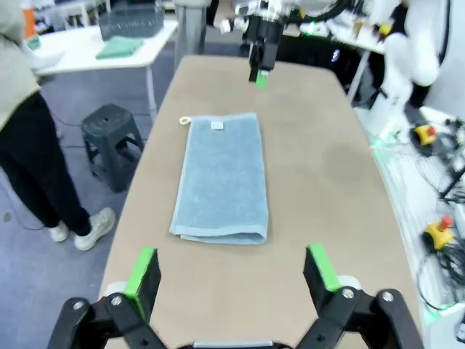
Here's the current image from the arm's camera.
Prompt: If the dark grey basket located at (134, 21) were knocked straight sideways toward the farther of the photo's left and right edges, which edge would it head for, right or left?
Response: right

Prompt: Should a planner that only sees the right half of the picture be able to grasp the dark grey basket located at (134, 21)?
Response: no

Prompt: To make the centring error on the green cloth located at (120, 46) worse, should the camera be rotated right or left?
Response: right

